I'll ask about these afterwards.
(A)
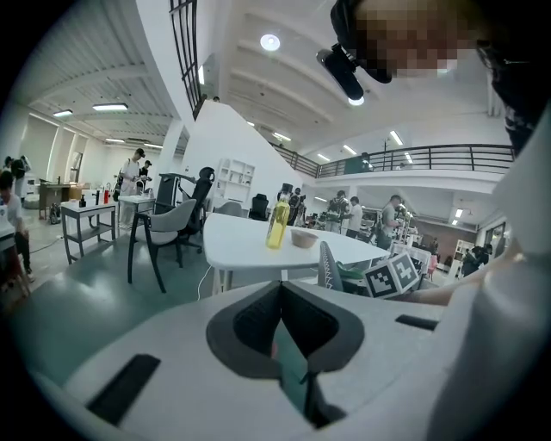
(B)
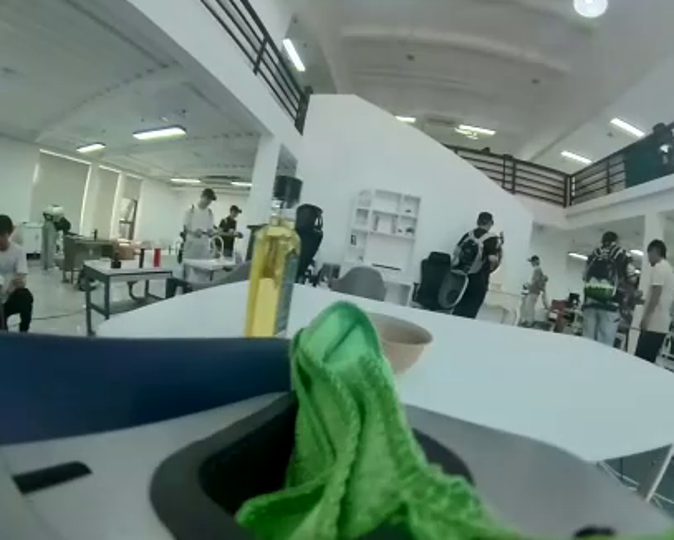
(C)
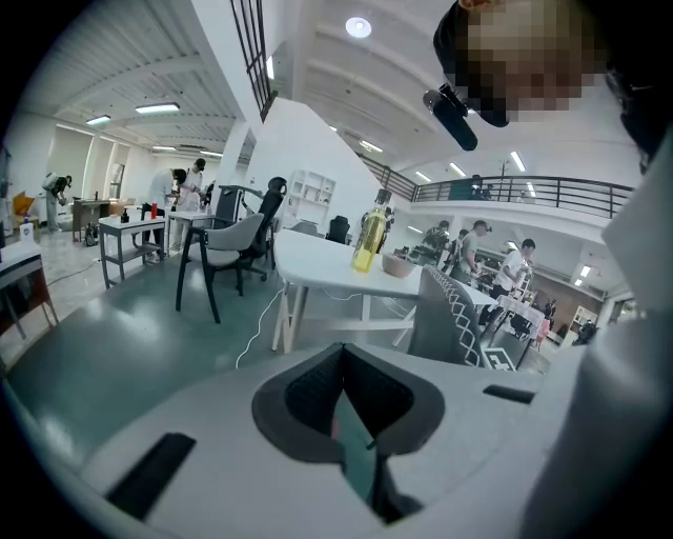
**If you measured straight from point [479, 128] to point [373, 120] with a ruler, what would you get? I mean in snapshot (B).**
500 cm

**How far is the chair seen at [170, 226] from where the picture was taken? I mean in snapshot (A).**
78 cm

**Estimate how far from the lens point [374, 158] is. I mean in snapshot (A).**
366 cm

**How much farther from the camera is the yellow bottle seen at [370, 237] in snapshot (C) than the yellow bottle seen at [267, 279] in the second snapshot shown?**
9 cm

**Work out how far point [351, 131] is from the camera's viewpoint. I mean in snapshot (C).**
600 cm

